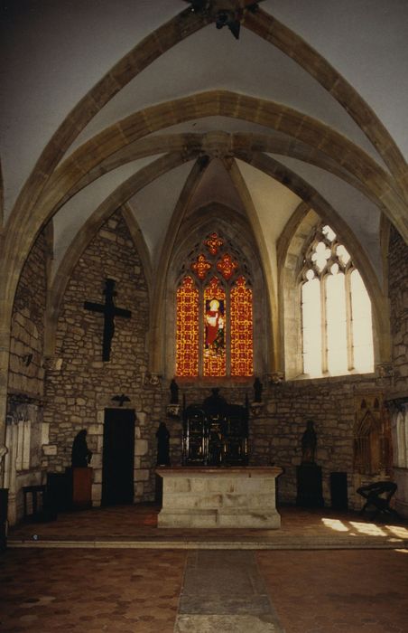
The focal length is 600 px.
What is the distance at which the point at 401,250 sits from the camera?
34.6 ft

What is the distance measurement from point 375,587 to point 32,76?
7.27m

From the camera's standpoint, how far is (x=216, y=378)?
1370 centimetres

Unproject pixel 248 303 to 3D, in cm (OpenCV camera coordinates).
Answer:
(105, -31, 1406)

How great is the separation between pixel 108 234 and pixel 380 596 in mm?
9333

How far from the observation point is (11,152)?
28.2 feet

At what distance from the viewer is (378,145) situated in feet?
27.9

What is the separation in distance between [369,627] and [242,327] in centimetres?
959

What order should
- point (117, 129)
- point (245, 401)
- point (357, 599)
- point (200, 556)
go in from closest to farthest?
point (357, 599) < point (200, 556) < point (117, 129) < point (245, 401)

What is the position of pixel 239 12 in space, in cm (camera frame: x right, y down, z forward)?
(45, -385, 757)

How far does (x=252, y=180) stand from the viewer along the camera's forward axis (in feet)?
41.0

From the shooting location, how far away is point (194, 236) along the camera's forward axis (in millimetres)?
14312

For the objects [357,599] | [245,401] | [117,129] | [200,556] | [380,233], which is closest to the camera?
[357,599]

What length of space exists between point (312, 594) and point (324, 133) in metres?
6.70

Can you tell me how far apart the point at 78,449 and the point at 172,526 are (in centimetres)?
327

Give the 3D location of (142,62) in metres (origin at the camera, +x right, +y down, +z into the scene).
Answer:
(-0.85, -3.47, 8.17)

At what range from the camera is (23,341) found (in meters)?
10.3

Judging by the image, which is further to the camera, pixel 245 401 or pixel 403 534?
pixel 245 401

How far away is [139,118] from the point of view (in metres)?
9.55

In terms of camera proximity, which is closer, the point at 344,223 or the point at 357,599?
the point at 357,599

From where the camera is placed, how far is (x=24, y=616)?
4844mm

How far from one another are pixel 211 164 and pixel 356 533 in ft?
24.9

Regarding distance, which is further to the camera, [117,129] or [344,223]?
[344,223]
